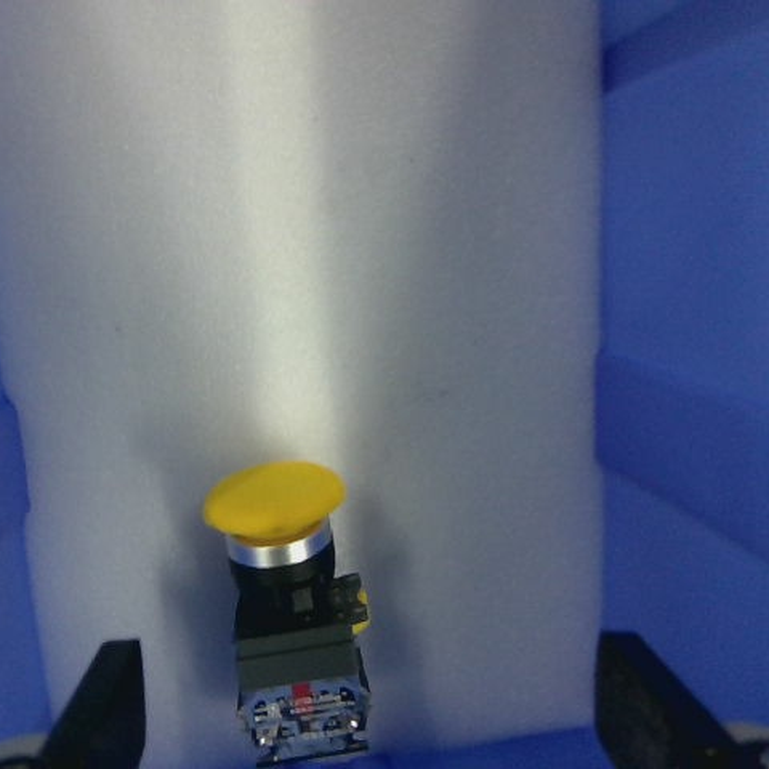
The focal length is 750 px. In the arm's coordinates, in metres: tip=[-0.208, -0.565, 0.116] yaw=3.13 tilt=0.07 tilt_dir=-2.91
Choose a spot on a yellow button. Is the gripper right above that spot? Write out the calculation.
Yellow button: at (273, 503)
Where the gripper would land: (343, 579)
Offset right in the image ~ -0.019 m
Offset up in the image ~ 0.022 m
Image right, in the arm's axes = (cos(yaw), sin(yaw)) = (cos(3.13), sin(3.13)) = (-1.000, 0.012)
Image up, in the arm's axes = (-sin(yaw), cos(yaw)) = (-0.012, -1.000)
Move = offset right * image right + offset up * image up = -0.019 * (-1.000, 0.012) + 0.022 * (-0.012, -1.000) = (0.019, -0.022) m
New position = tip + move = (-0.208, -0.565) + (0.019, -0.022) = (-0.189, -0.587) m
Distance to move = sqrt(0.019**2 + (-0.022)**2) = 0.029 m
Lined up (within 0.02 m)? 0.029 >= 0.02, so no
